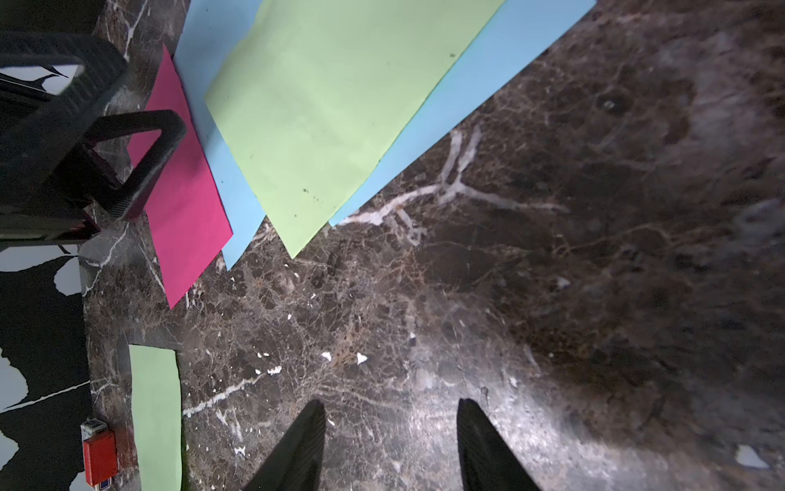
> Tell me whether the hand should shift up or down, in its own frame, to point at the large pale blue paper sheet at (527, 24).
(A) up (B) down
A
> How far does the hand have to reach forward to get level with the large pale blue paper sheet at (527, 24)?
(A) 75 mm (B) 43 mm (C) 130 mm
A
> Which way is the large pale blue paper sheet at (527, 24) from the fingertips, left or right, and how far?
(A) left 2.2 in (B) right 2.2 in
B
